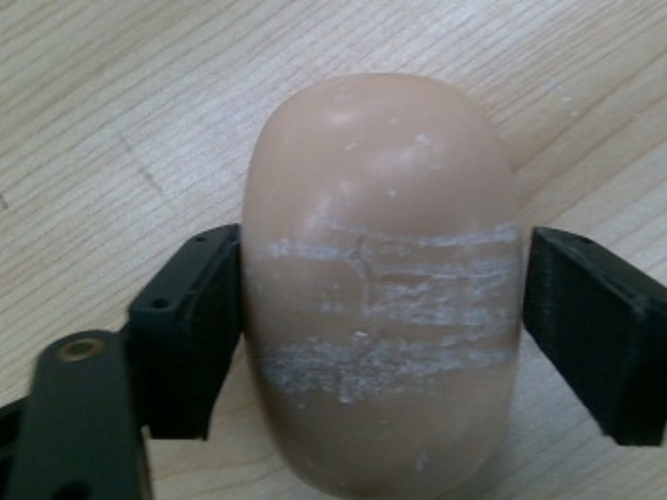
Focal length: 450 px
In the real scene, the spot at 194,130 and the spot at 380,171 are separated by 57 mm, point to point.
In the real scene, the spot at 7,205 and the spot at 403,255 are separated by 102 mm, point to point.
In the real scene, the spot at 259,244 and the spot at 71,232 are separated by 64 mm, point to point.
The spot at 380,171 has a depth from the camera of 71 mm.
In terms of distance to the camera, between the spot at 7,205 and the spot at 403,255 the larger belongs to the spot at 7,205.
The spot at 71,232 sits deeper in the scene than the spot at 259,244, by 36 mm.
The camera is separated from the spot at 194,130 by 108 mm.
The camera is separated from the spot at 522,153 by 105 mm.
